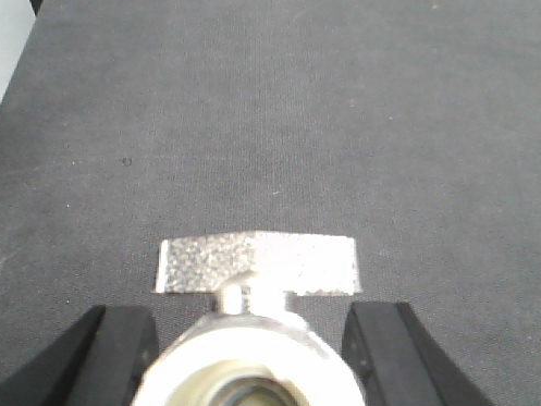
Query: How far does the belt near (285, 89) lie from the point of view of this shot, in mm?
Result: Roughly 527 mm from the viewpoint.
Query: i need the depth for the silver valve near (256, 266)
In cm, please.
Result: 11.3 cm from the camera.
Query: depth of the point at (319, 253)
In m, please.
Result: Looks like 0.121 m.
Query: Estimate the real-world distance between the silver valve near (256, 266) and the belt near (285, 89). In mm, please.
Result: They're about 433 mm apart.
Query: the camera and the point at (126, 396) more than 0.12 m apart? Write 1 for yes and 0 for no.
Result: 0
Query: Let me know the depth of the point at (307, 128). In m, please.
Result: It's about 0.494 m away.
